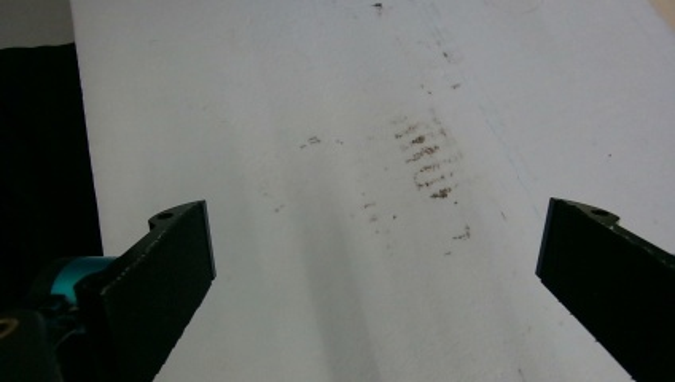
Between pixel (618, 26) and pixel (366, 298), the greater distance from the camera belongs to pixel (618, 26).
Between pixel (358, 269) and pixel (347, 81), the greater distance from the camera belongs to pixel (347, 81).
Pixel (642, 148) sits 27.3 centimetres from the camera.
The image puts pixel (515, 179) at a depth of 26.2 centimetres.
Measured point to point, pixel (347, 81) and pixel (618, 26) are 25.4 centimetres apart.
In this image, the depth of pixel (516, 88) is roughly 28.7 centimetres.
Between pixel (642, 148) and pixel (516, 88), the distance is 10.7 centimetres.
